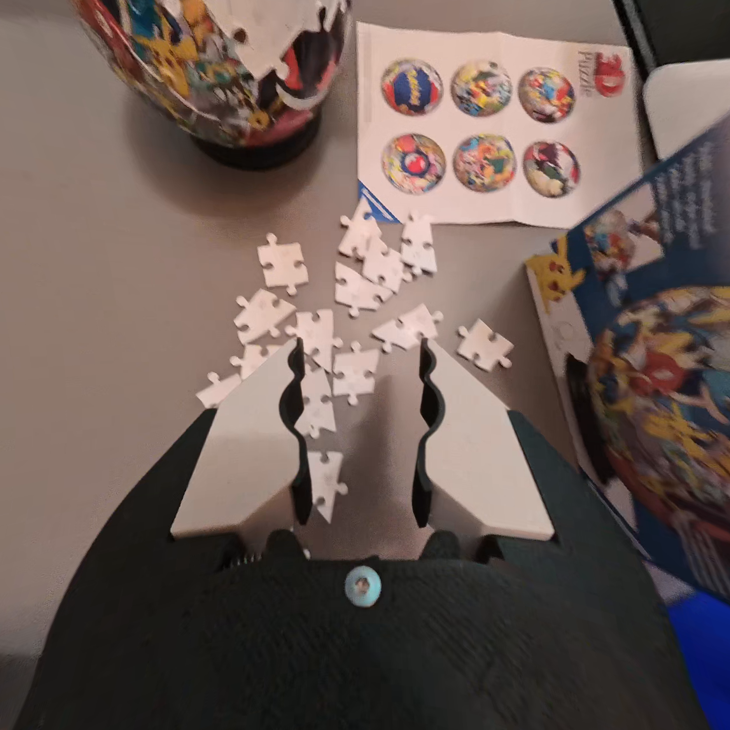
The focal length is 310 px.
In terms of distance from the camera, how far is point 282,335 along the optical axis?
0.20 meters

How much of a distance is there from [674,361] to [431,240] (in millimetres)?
146

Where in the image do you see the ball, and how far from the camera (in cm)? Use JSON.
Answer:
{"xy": [215, 67], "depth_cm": 12.8}

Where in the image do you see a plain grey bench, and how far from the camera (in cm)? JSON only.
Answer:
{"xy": [110, 245], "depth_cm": 19.8}

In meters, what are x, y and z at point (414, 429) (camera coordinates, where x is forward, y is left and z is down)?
(0.203, -0.032, 0.042)

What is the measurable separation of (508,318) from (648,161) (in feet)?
0.55

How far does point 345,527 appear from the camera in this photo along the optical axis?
192 millimetres

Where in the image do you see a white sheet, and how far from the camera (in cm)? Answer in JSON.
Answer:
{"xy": [494, 128], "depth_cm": 22.9}

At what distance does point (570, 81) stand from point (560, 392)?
23.5 centimetres

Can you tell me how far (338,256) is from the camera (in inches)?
8.30

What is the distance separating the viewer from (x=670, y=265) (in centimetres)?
13.1

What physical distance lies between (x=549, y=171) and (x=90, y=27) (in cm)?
26.7

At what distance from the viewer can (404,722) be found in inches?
1.47

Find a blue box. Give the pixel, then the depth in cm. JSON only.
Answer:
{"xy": [655, 379], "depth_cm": 14.7}

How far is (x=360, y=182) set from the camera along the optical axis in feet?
0.71

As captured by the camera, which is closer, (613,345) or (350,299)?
(613,345)

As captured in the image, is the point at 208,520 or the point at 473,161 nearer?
the point at 208,520

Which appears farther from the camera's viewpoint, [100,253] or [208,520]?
[100,253]

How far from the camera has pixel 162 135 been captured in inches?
8.22

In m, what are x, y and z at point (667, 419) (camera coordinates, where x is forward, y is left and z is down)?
(0.146, -0.139, 0.025)

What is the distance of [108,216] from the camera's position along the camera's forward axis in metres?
0.20
